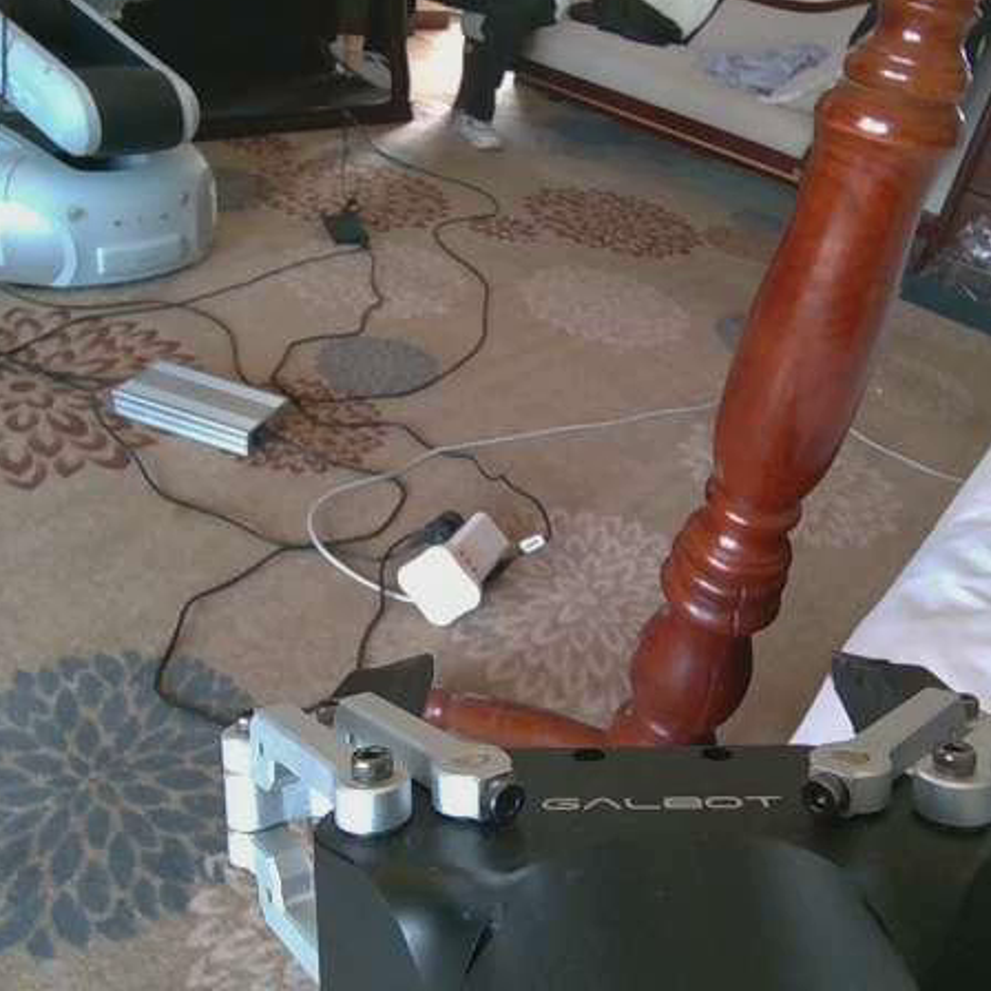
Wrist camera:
breadth of the small white adapter - 0.10 metres
the small white adapter distance from viewpoint - 1.21 metres
